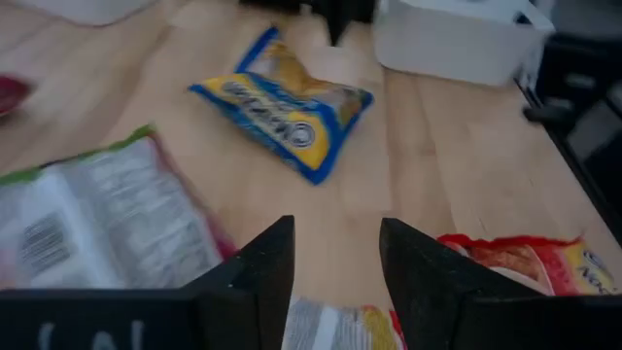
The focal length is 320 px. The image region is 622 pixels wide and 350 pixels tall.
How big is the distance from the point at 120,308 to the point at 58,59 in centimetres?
39.0

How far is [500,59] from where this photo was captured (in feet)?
1.25

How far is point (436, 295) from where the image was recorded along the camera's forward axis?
6.8 cm

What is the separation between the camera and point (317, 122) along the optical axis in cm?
25.5

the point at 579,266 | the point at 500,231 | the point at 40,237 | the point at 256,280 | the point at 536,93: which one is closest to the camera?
the point at 256,280

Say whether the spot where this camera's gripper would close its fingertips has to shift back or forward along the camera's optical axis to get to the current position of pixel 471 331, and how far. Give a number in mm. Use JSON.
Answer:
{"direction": "back", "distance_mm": 53}

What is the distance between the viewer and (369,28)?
47.1cm

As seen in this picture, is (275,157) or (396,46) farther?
(396,46)

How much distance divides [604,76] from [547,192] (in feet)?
1.22

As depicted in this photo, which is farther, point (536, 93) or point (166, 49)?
point (536, 93)

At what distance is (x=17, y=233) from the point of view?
164 millimetres

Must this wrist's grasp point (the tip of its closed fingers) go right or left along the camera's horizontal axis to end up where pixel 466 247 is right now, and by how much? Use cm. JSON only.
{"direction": "right", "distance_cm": 9.5}

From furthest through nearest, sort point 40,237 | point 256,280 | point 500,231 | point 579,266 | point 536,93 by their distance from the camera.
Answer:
1. point 536,93
2. point 500,231
3. point 579,266
4. point 40,237
5. point 256,280

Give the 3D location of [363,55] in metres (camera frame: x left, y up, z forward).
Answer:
(-0.067, 0.161, 0.415)

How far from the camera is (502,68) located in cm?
38.9

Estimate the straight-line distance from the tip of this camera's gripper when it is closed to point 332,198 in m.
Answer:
0.14

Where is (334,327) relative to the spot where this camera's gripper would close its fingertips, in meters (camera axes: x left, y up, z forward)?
(-0.001, -0.055, 0.046)

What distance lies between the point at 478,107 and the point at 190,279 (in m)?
0.36

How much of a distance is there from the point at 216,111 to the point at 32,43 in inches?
8.55

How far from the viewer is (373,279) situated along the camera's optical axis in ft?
0.70

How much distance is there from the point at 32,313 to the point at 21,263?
0.560 feet

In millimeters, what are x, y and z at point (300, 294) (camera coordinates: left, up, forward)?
(8, -73, 198)

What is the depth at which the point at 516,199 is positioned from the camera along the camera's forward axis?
0.932ft

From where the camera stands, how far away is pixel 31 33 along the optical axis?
33.7 cm

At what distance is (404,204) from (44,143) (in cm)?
29.1

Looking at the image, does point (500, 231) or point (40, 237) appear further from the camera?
point (500, 231)

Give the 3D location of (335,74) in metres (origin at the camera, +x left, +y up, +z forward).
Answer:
(-0.027, 0.123, 0.374)
